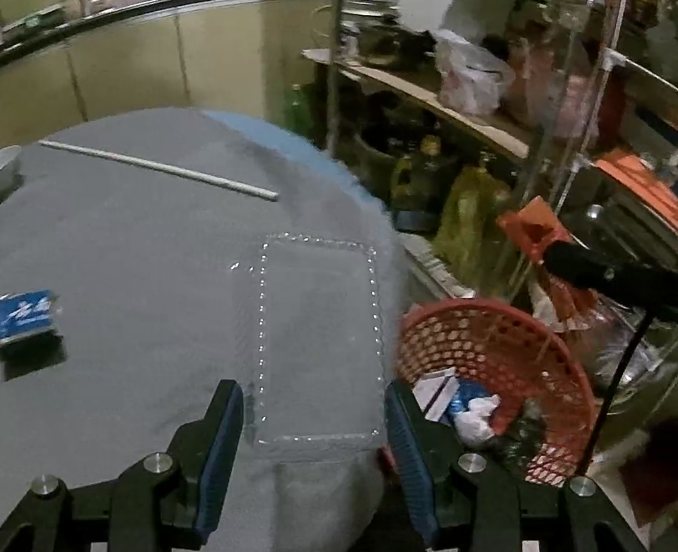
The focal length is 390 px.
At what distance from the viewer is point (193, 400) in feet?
0.858

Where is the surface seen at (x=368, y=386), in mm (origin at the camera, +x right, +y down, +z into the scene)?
(10, 35, 121)

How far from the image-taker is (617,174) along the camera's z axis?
1.581ft

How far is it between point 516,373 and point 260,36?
59.71 inches

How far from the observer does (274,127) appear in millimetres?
574

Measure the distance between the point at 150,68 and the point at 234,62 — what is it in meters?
0.345

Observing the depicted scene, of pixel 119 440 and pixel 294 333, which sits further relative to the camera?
pixel 119 440

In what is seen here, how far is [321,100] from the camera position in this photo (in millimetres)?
1558

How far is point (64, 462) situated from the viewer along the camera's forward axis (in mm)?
210

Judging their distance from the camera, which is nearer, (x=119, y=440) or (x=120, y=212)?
(x=119, y=440)

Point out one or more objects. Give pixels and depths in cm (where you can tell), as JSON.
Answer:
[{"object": "table", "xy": [108, 249], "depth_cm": 36.6}, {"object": "clear plastic tray", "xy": [317, 325]}]

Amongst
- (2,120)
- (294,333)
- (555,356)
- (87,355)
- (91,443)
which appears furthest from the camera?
(2,120)

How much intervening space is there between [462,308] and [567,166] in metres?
0.359

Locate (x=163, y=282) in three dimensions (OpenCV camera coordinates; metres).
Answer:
(-0.165, 0.005, 0.339)

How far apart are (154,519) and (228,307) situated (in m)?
0.273

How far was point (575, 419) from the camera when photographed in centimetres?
33.5

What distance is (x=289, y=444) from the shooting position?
0.352 ft

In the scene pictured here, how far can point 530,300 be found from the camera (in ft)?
2.524
